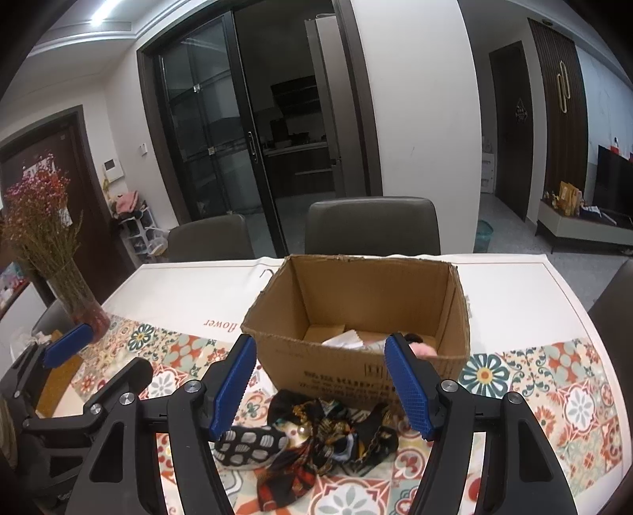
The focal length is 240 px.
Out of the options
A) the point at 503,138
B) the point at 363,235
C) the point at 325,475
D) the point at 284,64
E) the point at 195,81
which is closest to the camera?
the point at 325,475

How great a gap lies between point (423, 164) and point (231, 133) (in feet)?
3.988

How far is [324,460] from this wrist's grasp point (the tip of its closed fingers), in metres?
0.195

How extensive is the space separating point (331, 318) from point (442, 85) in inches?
50.08

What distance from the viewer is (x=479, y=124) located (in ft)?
2.985

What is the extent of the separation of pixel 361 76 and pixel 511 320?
1.243 meters

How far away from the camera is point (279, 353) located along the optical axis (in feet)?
0.818

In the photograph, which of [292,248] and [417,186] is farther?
[292,248]

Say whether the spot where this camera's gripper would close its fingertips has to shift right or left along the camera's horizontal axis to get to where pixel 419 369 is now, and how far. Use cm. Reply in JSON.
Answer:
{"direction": "right", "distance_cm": 3.8}

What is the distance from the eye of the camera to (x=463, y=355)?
173 millimetres

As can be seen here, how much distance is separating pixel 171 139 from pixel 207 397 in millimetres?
2018

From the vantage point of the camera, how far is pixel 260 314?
0.288 m

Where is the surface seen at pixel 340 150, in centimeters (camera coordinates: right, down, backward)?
(13.1, -78.2, -141.9)

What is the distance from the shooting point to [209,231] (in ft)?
2.455

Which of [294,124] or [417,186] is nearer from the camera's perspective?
[417,186]

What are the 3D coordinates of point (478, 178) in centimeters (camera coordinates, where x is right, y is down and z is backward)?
(89.4, -53.0, -109.0)

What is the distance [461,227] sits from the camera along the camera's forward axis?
1.291 meters

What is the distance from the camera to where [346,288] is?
14.02 inches

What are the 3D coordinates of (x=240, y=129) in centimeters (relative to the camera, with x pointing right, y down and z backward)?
(-51.6, -92.7, -132.7)

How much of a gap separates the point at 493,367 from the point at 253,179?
1.644 meters

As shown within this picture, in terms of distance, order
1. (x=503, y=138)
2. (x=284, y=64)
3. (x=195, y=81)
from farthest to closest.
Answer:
(x=284, y=64), (x=503, y=138), (x=195, y=81)

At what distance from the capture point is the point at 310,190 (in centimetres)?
335.4

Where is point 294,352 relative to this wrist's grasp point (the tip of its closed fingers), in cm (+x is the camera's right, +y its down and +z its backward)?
(-2.8, 4.4, -10.7)

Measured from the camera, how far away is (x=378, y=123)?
1.072 meters

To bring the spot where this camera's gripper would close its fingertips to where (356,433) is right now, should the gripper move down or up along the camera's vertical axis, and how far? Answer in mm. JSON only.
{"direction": "down", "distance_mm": 131}

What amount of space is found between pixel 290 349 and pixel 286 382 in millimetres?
90
